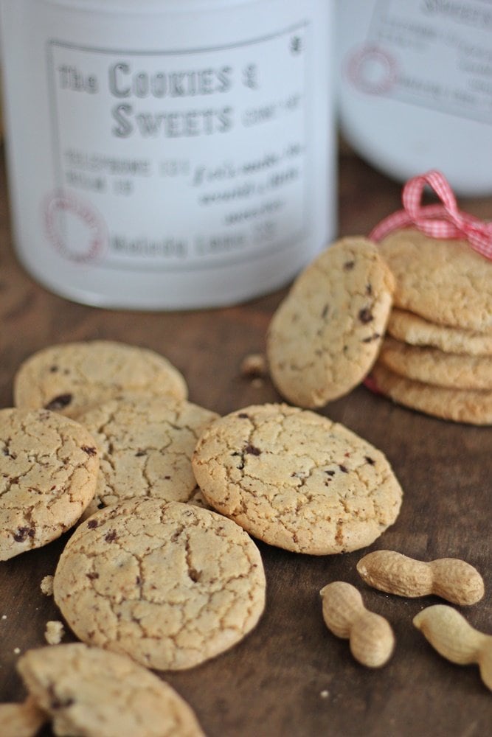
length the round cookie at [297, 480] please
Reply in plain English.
About 7.1 cm.

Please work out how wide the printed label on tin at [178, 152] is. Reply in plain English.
10.2 cm wide.

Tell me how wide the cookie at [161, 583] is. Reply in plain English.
The cookie at [161, 583]: about 6.5 cm.

